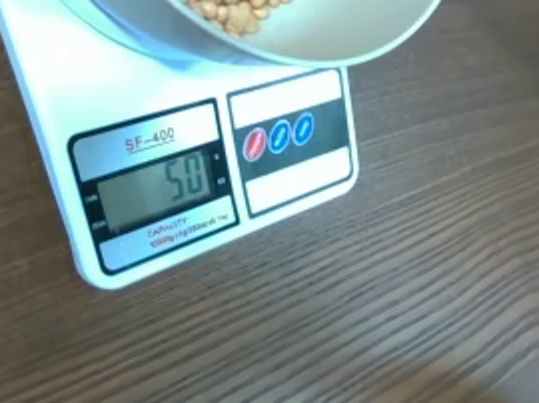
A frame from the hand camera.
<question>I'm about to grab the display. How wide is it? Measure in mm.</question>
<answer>20 mm.</answer>
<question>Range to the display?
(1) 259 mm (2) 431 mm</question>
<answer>1</answer>
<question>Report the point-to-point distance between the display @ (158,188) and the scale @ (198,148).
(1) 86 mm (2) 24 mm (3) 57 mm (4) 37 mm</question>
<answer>2</answer>
